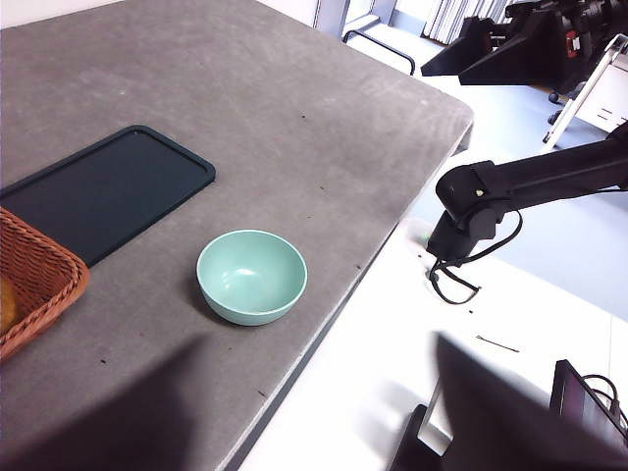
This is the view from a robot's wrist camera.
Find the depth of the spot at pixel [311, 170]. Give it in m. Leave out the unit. 0.73
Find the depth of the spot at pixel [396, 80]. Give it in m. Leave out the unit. 1.04
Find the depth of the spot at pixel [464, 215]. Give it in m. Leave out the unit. 0.55
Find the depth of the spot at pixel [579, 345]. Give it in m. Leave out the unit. 0.59
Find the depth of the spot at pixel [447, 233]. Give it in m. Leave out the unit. 0.60
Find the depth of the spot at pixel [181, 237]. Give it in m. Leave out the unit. 0.57
